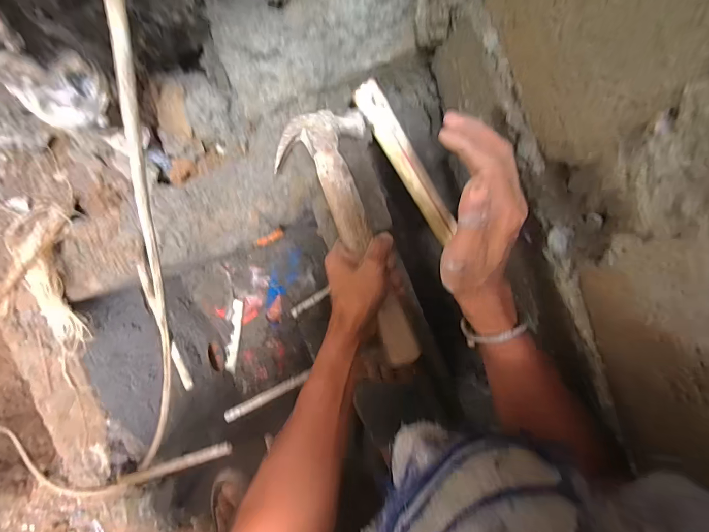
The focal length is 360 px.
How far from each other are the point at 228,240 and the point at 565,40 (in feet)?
1.332

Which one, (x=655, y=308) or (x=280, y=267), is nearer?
(x=655, y=308)

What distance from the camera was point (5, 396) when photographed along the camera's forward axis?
815 millimetres

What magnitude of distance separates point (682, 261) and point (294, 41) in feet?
1.296

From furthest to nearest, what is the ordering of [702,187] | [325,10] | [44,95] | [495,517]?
[325,10], [44,95], [702,187], [495,517]

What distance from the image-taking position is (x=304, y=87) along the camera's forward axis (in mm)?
417

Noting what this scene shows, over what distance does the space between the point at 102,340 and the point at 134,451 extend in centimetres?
18.7

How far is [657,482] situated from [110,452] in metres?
0.642

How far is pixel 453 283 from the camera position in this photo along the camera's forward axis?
0.301m

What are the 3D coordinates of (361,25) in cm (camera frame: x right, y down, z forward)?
(0.6, -26.5, 39.5)

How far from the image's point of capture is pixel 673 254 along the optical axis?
21.0cm

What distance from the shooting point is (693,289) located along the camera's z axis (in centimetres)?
20.7

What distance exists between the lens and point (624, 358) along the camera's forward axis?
0.297m

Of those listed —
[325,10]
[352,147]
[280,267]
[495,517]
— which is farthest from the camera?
[280,267]

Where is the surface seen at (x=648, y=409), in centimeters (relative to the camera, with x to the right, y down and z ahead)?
(22.1, 10.9, 29.0)

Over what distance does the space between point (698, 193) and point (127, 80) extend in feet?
0.982

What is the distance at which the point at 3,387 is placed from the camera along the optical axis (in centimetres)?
82.2

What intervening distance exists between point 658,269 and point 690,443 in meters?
0.125

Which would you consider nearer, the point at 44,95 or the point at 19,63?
the point at 19,63

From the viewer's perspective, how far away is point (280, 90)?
1.357 ft

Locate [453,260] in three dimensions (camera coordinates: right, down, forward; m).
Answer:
(0.074, -0.005, 0.279)

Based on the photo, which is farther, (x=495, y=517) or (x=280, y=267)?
(x=280, y=267)

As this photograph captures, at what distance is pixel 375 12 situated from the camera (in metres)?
0.388
